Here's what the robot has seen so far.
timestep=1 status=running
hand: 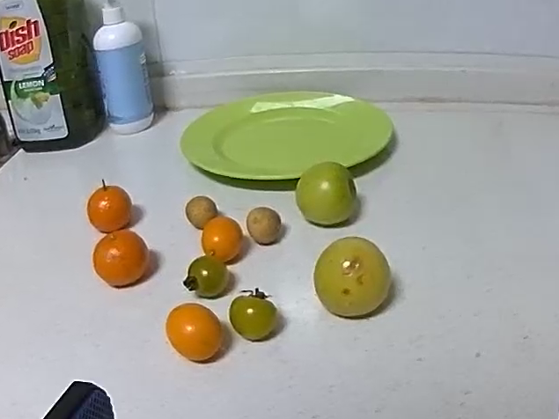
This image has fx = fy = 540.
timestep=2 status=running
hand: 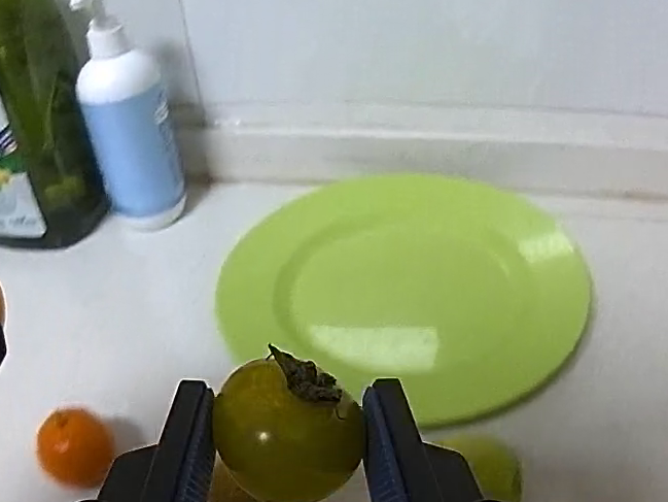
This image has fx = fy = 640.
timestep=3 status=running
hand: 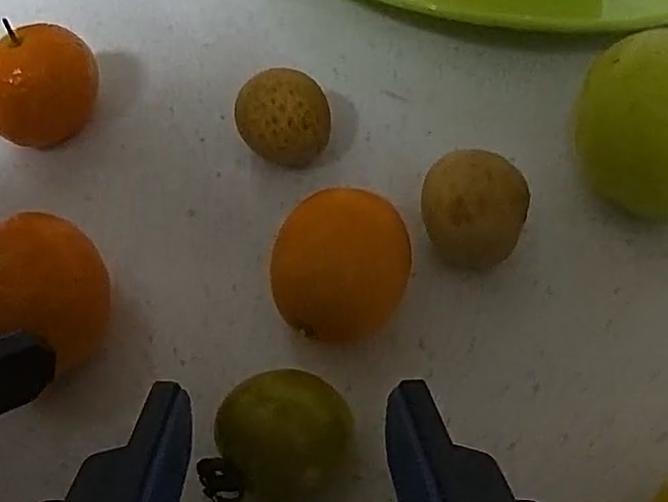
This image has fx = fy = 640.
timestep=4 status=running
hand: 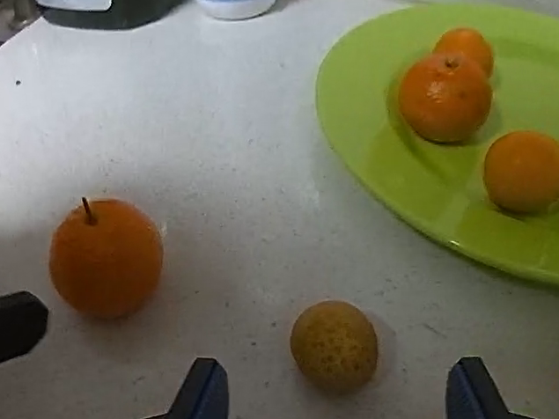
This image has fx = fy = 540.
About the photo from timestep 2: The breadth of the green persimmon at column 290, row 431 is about 3.0 centimeters.
